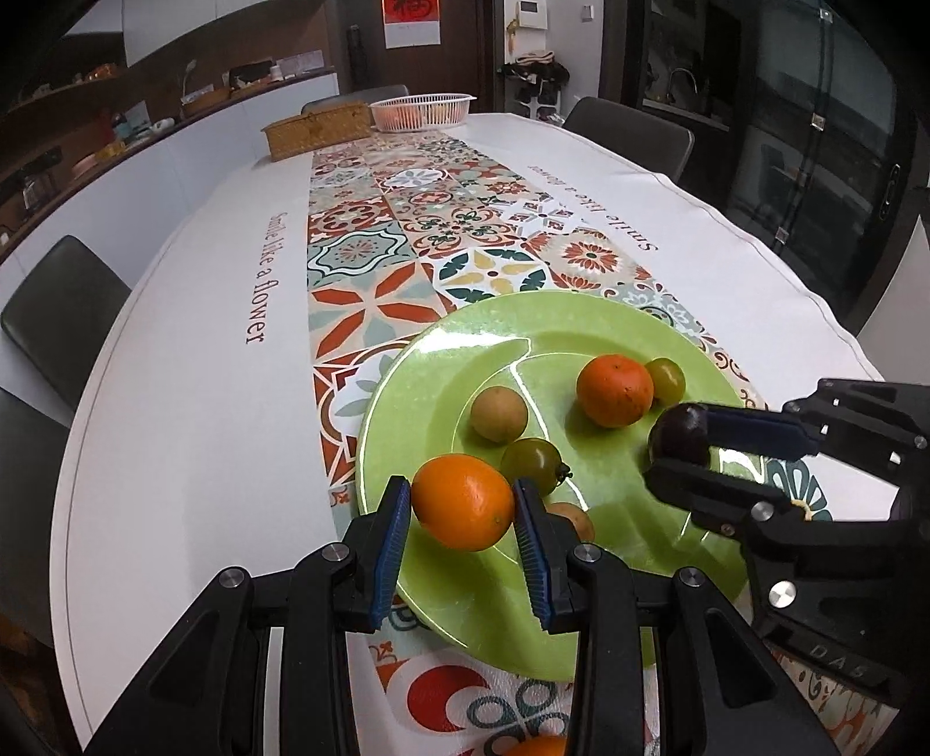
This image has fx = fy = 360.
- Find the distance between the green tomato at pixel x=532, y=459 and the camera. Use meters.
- 0.147 meters
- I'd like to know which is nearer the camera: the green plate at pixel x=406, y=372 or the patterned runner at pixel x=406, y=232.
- the green plate
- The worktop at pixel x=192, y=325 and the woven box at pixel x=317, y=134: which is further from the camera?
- the woven box
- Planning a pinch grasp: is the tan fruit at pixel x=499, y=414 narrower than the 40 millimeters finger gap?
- yes
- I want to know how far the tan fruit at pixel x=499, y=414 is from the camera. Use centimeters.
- 16.3 centimeters
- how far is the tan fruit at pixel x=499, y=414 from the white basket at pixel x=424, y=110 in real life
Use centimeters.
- 83.9 centimeters
